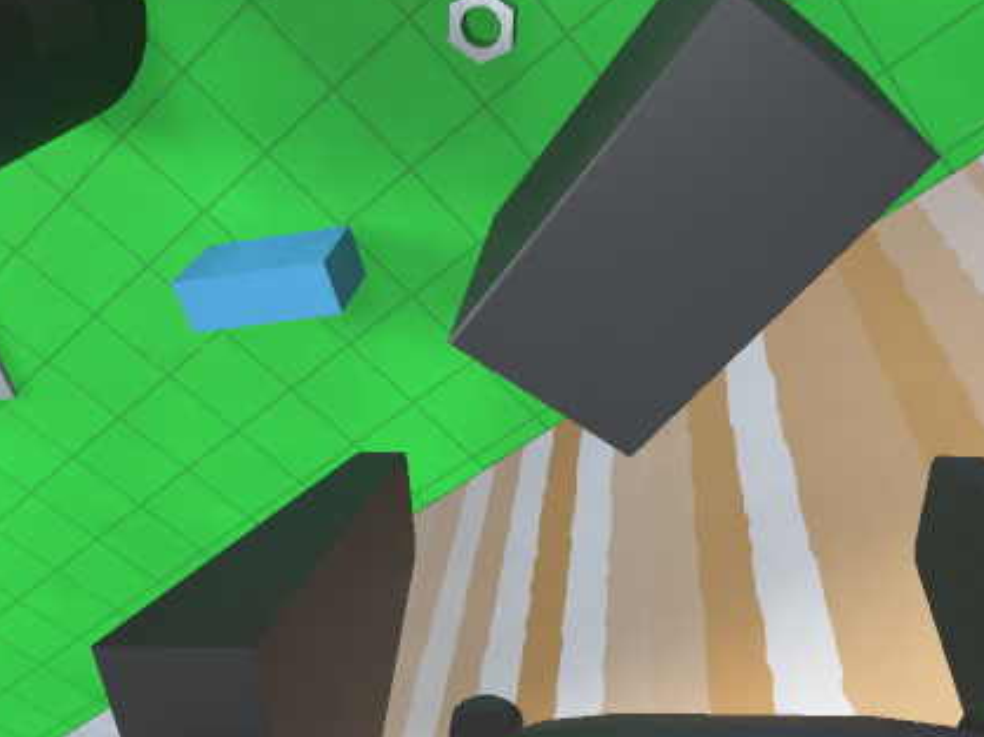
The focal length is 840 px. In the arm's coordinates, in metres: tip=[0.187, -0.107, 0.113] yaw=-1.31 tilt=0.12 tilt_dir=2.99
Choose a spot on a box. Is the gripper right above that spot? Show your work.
Box: pixel (683, 206)
Going straight down, the gripper lands at: (657, 271)
Error right in the picture ~ 0.005 m
Error up in the picture ~ 0.015 m
Picture right, in the arm's axes = (cos(yaw), sin(yaw)) = (cos(-1.31), sin(-1.31)) = (0.258, -0.966)
Picture up, in the arm's axes = (-sin(yaw), cos(yaw)) = (0.966, 0.258)
Move = error right * picture right + error up * picture up = 0.005 * (0.258, -0.966) + 0.015 * (0.966, 0.258) = (0.016, -0.001) m
New position = tip + move = (0.187, -0.107) + (0.016, -0.001) = (0.203, -0.108) m
Distance to move = sqrt(0.016**2 + (-0.001)**2) = 0.016 m
Lined up (within 0.02 m)? 0.016 < 0.02, so yes
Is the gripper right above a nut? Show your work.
Nut: pixel (474, 43)
Going straight down, the gripper lands at: (657, 271)
Error right in the picture ~ -0.047 m
Error up in the picture ~ 0.031 m
Picture right, in the arm's axes = (cos(yaw), sin(yaw)) = (cos(-1.31), sin(-1.31)) = (0.258, -0.966)
Picture up, in the arm's axes = (-sin(yaw), cos(yaw)) = (0.966, 0.258)
Move = error right * picture right + error up * picture up = -0.047 * (0.258, -0.966) + 0.031 * (0.966, 0.258) = (0.018, 0.053) m
New position = tip + move = (0.187, -0.107) + (0.018, 0.053) = (0.205, -0.054) m
Distance to move = sqrt(0.018**2 + 0.053**2) = 0.056 m
Lined up (within 0.02 m)? 0.056 >= 0.02, so no
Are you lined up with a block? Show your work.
Block: pixel (271, 279)
Going straight down, the gripper lands at: (657, 271)
Error right in the picture ~ -0.105 m
Error up in the picture ~ -0.029 m
Picture right, in the arm's axes = (cos(yaw), sin(yaw)) = (cos(-1.31), sin(-1.31)) = (0.258, -0.966)
Picture up, in the arm's axes = (-sin(yaw), cos(yaw)) = (0.966, 0.258)
Move = error right * picture right + error up * picture up = -0.105 * (0.258, -0.966) + (-0.029) * (0.966, 0.258) = (-0.055, 0.094) m
New position = tip + move = (0.187, -0.107) + (-0.055, 0.094) = (0.132, -0.013) m
Distance to move = sqrt((-0.055)**2 + 0.094**2) = 0.109 m
Lined up (within 0.02 m)? 0.109 >= 0.02, so no
